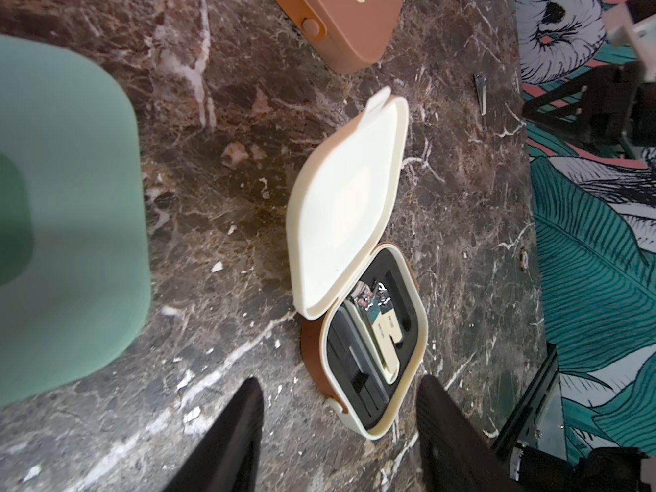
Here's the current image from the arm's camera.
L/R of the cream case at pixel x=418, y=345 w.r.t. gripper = Right.
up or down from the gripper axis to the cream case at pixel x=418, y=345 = Down.
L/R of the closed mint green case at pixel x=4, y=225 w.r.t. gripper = Left.
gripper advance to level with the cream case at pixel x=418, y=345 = 5 inches.
